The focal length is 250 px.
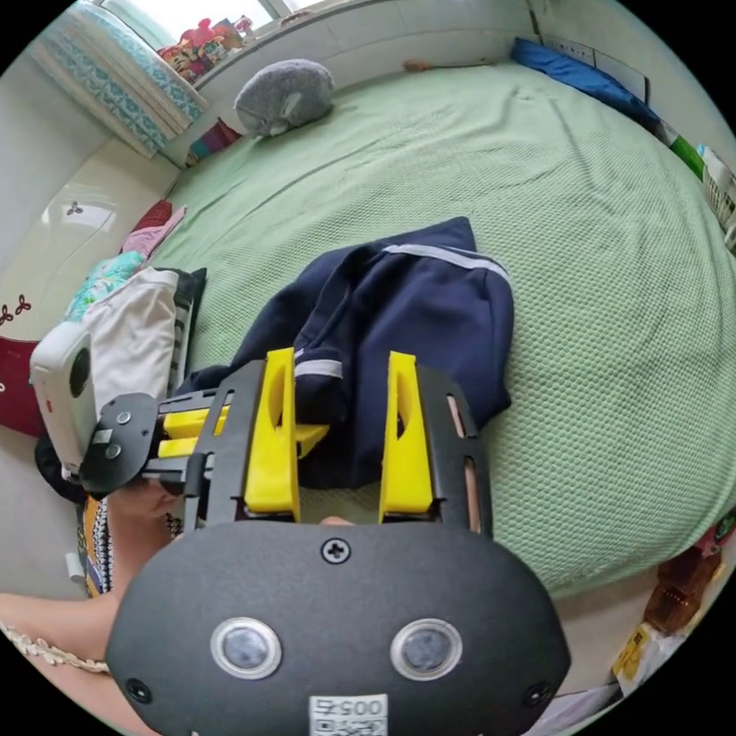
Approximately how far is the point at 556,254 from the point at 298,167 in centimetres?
60.5

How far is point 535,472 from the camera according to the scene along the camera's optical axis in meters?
0.183

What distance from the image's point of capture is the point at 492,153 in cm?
29.8

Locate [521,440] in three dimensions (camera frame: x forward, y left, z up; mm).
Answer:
(195, -137, -65)

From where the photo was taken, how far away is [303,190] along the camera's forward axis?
17.19 inches

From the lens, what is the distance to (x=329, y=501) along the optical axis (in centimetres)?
24.2

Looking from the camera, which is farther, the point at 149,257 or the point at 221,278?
the point at 149,257

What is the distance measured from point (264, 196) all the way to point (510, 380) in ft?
2.097

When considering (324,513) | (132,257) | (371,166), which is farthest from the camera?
(132,257)

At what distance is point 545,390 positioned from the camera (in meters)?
0.199

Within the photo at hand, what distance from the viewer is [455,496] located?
65 mm

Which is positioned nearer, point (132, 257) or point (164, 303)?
point (164, 303)

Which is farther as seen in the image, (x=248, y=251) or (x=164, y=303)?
(x=248, y=251)

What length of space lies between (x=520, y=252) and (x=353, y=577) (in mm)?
316

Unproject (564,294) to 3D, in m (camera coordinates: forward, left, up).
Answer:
(0.211, -0.209, 0.074)

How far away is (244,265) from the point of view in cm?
41.1

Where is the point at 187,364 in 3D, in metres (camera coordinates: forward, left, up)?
(0.393, 0.338, 0.003)

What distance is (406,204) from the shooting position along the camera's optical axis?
32.4 centimetres

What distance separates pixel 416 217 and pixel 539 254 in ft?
0.555

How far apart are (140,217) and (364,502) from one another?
4.983 ft

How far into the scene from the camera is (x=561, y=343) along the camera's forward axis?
7.97 inches

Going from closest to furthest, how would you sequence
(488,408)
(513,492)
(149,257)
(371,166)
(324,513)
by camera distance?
1. (488,408)
2. (513,492)
3. (324,513)
4. (371,166)
5. (149,257)

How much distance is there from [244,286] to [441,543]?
454mm
